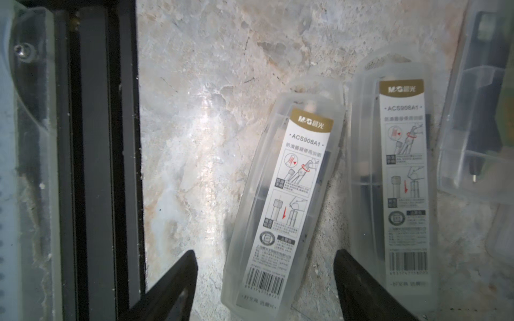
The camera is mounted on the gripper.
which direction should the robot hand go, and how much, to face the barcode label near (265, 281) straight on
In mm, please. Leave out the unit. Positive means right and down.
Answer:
[+1, +21]
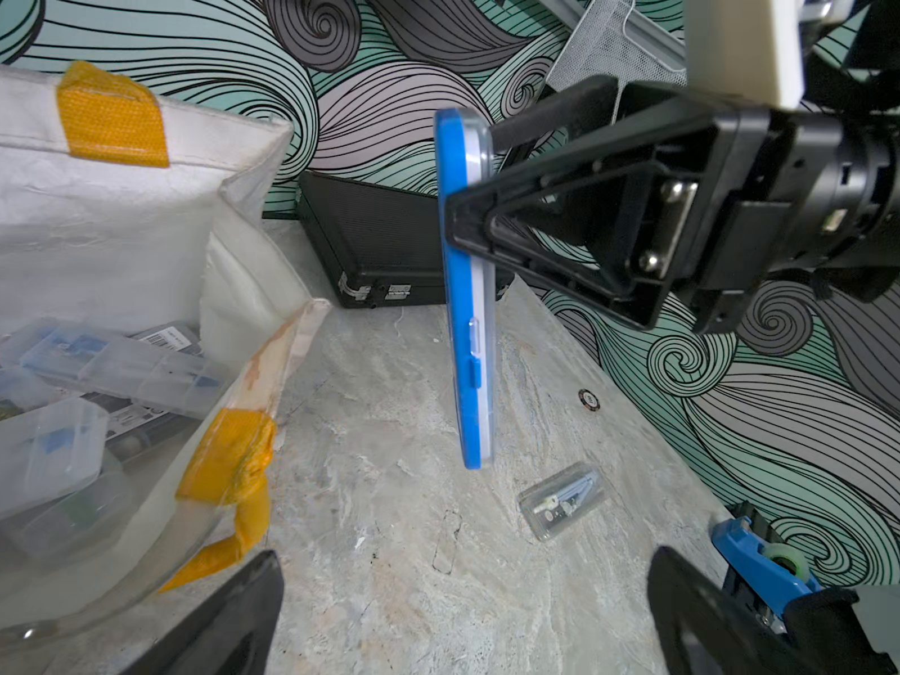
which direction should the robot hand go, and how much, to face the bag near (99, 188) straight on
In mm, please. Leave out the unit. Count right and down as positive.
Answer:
[-190, -68]
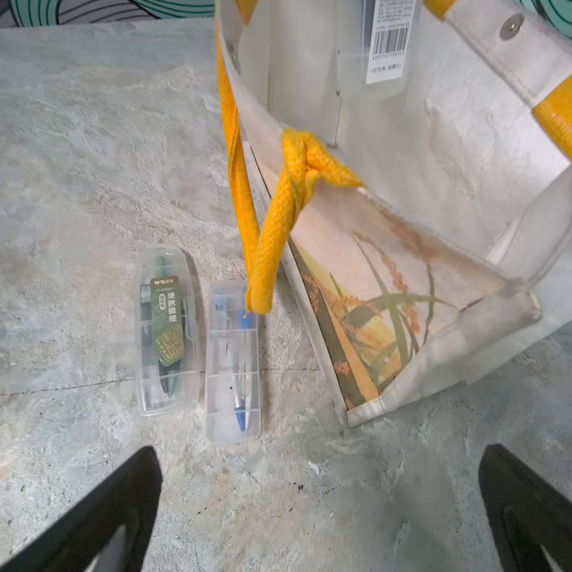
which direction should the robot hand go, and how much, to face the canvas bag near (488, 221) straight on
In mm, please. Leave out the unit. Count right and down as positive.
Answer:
[+116, -26]
